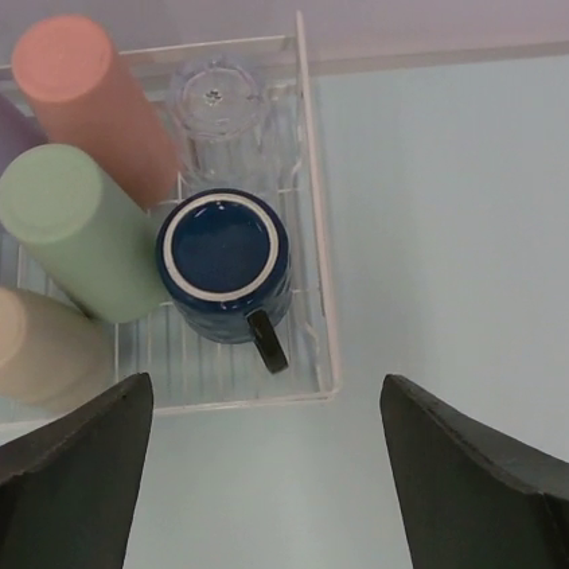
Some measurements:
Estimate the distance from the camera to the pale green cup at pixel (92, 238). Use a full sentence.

The pale green cup at pixel (92, 238) is at a depth of 29.3 cm.

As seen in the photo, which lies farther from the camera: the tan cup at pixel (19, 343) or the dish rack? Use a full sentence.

In terms of distance to the camera, between the tan cup at pixel (19, 343) and the dish rack the larger belongs to the dish rack.

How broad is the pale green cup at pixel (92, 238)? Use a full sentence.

To grasp the pale green cup at pixel (92, 238), the gripper must open about 6.5 cm.

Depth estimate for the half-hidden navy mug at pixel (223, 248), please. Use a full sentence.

From the lens, the half-hidden navy mug at pixel (223, 248) is about 32.0 cm away.

